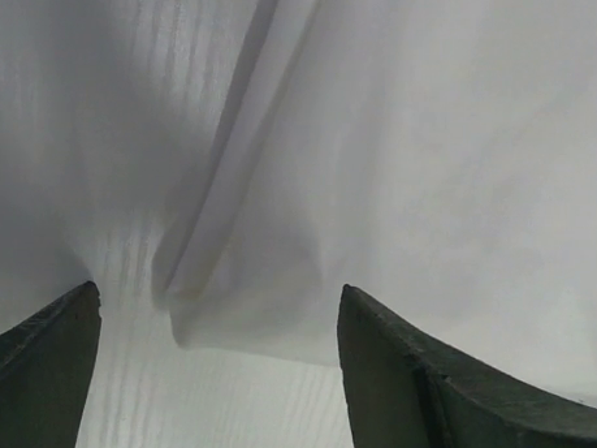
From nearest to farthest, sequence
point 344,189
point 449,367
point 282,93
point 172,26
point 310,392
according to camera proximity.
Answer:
point 449,367, point 172,26, point 282,93, point 344,189, point 310,392

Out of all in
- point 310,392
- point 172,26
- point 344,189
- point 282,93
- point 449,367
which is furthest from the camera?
point 310,392

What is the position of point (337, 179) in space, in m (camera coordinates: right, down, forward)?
(0.011, -0.013, 0.166)

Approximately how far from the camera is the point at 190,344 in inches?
6.57

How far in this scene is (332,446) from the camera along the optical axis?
224mm

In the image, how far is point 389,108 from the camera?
0.164 m

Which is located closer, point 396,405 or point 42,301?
point 396,405

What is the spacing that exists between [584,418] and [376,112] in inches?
4.15

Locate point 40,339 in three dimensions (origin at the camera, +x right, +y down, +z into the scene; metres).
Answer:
(-0.046, 0.021, 0.095)

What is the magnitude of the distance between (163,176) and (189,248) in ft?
0.076

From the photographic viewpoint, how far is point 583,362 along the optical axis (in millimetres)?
243

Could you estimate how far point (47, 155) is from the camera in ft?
0.402

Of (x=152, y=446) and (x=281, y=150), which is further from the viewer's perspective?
(x=152, y=446)

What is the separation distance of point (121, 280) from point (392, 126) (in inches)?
3.47

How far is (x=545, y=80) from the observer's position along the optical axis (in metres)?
0.190

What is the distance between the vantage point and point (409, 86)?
0.539ft

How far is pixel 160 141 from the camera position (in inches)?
5.31

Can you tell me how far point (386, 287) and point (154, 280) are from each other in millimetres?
82

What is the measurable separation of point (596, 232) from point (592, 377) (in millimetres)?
67

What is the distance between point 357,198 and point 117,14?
0.087 m

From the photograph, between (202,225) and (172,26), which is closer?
(172,26)

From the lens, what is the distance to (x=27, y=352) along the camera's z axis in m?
0.089

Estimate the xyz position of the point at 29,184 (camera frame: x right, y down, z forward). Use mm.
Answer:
(-62, -9, 123)
